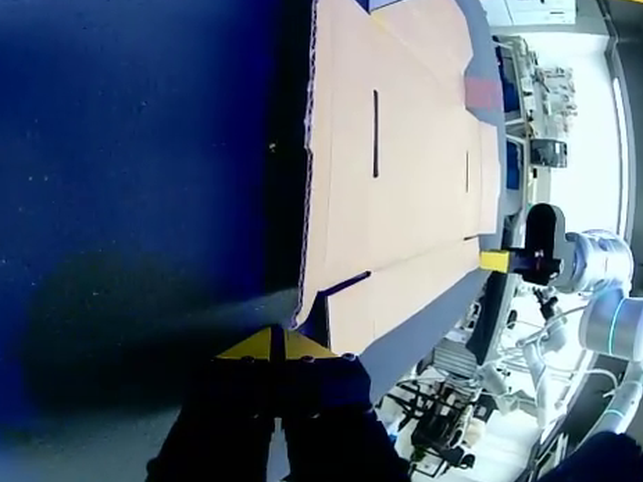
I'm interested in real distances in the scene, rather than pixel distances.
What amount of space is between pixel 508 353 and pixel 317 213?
220.3cm

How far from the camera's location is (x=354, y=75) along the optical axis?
0.116 metres

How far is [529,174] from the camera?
3.321m

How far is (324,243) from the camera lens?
10.9 centimetres

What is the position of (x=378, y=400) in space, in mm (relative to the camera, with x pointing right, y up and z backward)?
(48, -126, -205)

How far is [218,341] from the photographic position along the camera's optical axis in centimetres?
8.8

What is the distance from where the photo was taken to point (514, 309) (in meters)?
3.609

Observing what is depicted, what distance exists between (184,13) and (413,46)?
15.9cm

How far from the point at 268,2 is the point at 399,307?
6.85 inches

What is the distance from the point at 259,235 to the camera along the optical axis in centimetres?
9.4

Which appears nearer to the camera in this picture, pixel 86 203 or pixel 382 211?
pixel 86 203

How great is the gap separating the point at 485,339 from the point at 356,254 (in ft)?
4.751

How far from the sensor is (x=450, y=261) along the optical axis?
0.832 feet

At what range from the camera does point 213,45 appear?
6.9 cm

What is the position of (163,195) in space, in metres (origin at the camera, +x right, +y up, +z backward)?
(-0.041, 0.012, -0.068)

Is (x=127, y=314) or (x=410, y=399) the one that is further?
(x=410, y=399)

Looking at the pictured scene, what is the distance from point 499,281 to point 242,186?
1.370 metres

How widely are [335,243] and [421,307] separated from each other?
12.9 centimetres

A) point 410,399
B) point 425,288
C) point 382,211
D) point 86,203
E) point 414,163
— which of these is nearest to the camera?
point 86,203

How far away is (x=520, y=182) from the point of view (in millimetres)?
3474

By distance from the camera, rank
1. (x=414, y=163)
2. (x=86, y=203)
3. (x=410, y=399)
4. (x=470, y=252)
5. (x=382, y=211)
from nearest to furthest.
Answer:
(x=86, y=203), (x=382, y=211), (x=414, y=163), (x=470, y=252), (x=410, y=399)

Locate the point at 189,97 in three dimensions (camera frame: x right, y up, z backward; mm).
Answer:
(-35, 39, -68)

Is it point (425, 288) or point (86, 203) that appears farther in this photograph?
point (425, 288)
